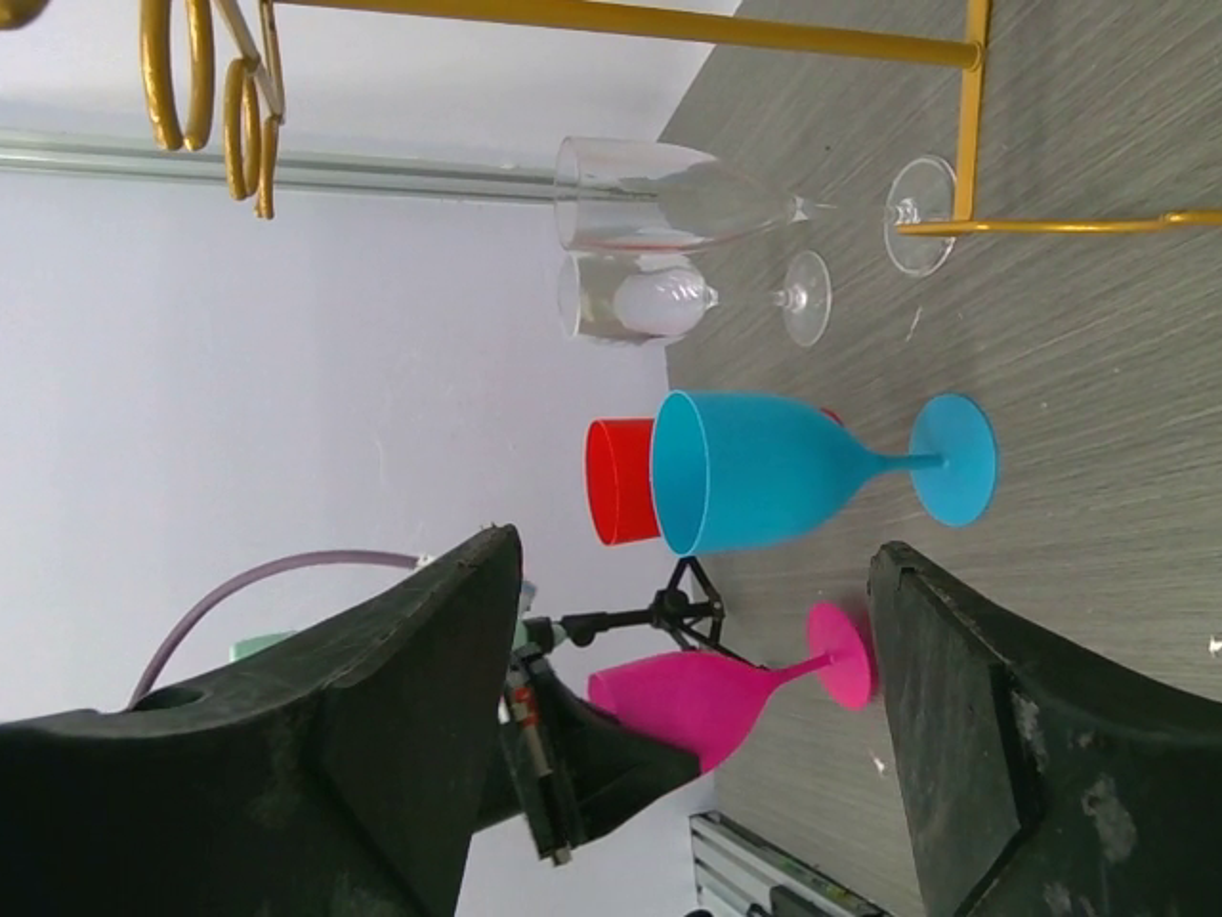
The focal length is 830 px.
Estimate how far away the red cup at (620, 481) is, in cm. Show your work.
True span ~ 8.0 cm
Opposite edges: (617, 418), (623, 544)
Span in the image = sqrt((623 - 617)**2 + (544 - 418)**2) = 126 px
Depth = focal length * true span / span in the image = 830 * 8.0 / 126 = 52.7 cm
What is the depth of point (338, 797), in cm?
7.7
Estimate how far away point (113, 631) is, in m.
0.739
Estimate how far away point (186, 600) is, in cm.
76.4
